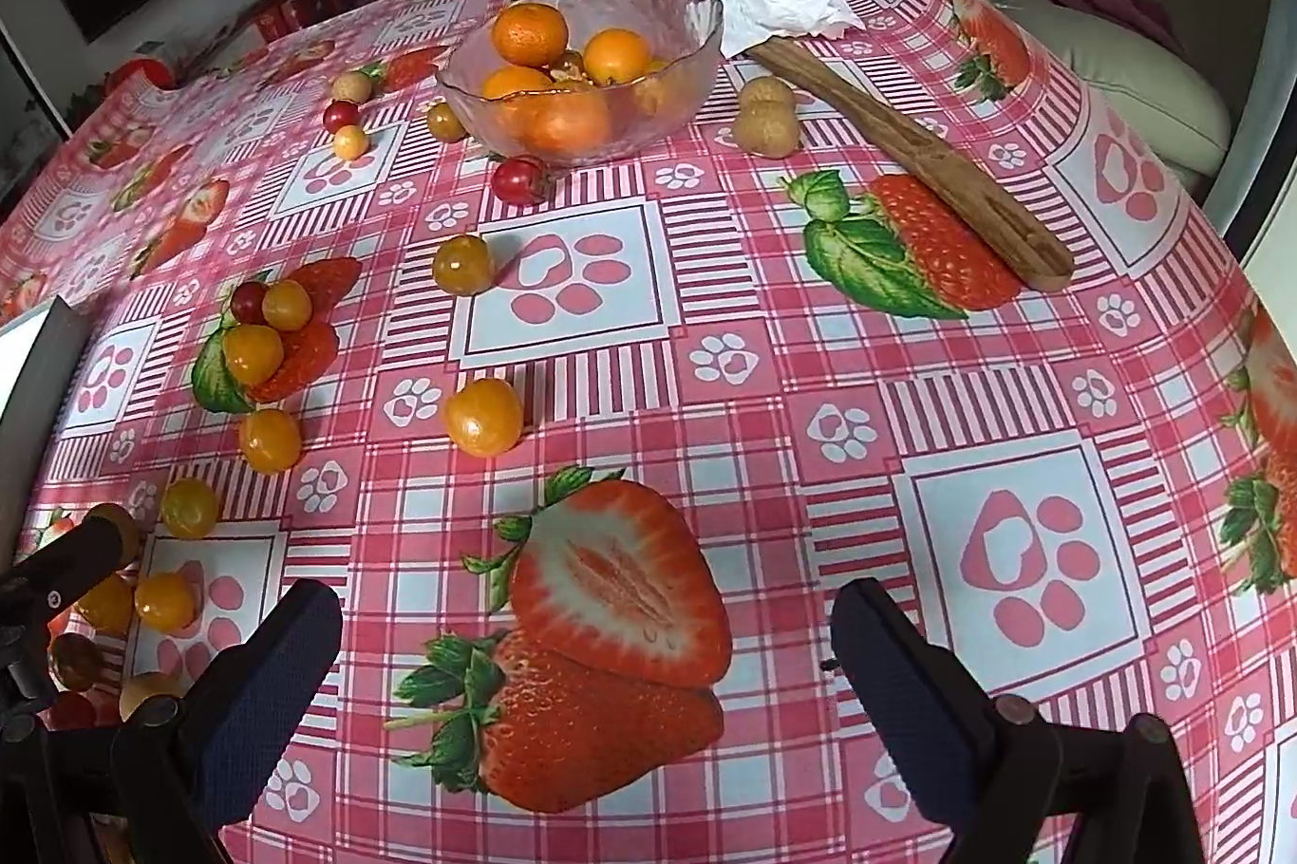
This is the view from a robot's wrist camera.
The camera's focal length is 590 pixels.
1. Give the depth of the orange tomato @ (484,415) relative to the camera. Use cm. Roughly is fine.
16 cm
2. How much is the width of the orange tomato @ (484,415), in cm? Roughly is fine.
2 cm
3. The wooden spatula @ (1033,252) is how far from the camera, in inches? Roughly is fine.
6 in
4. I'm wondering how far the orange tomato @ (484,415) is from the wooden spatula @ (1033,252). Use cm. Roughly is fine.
20 cm
